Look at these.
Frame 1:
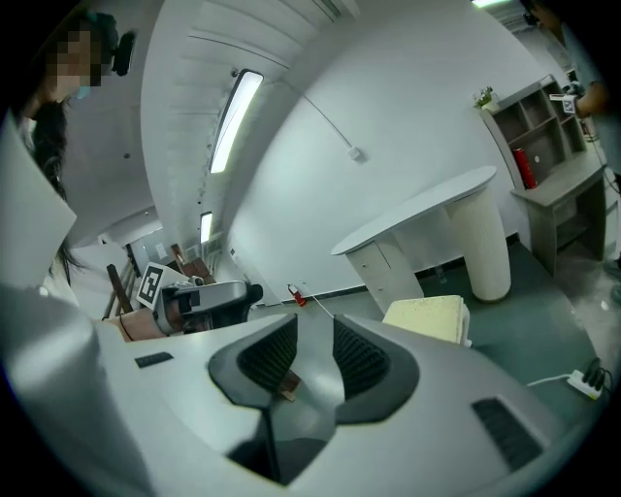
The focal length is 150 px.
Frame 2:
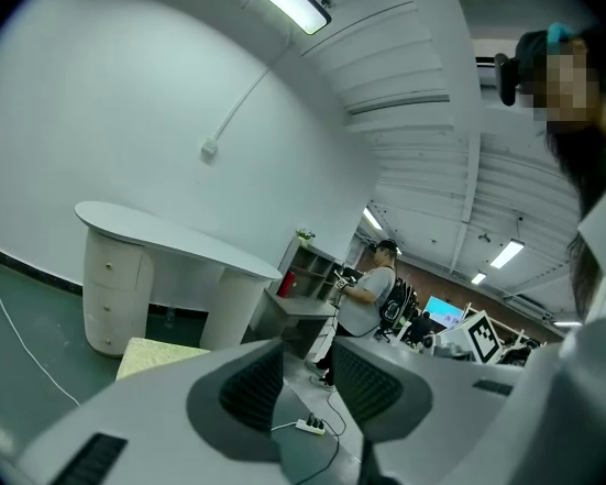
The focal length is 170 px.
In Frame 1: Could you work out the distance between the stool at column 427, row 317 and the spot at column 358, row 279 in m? roughly 1.20m
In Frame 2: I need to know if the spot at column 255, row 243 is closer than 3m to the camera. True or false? true
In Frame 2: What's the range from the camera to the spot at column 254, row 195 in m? roughly 1.25m
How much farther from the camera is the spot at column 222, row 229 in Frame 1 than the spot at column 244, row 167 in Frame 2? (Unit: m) 2.03m
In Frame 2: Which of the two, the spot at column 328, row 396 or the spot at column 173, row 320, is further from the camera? the spot at column 328, row 396
